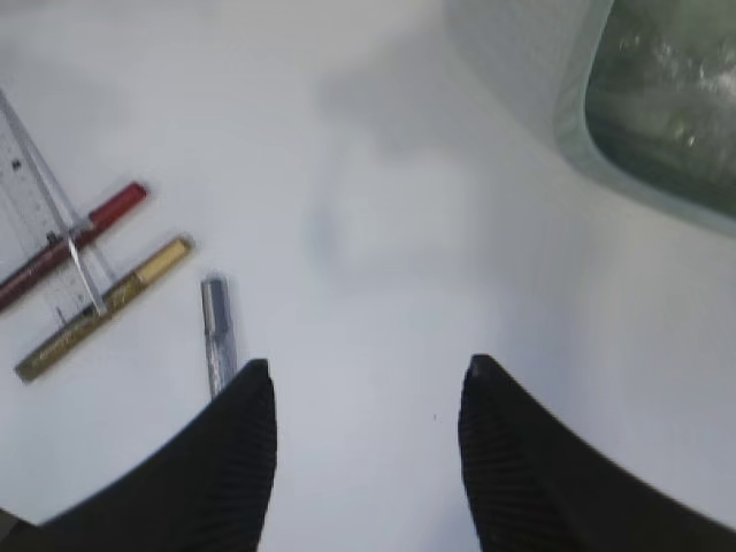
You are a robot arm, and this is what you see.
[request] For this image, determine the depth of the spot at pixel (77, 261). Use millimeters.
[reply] 331 mm
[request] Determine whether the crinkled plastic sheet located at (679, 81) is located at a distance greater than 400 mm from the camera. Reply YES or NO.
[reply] NO
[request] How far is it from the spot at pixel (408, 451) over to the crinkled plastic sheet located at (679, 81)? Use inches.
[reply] 10.2 in
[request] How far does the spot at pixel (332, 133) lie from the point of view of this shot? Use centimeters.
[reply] 32.9 cm
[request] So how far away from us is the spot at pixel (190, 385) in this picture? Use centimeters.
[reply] 34.1 cm
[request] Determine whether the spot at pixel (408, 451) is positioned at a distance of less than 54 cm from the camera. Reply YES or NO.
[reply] YES
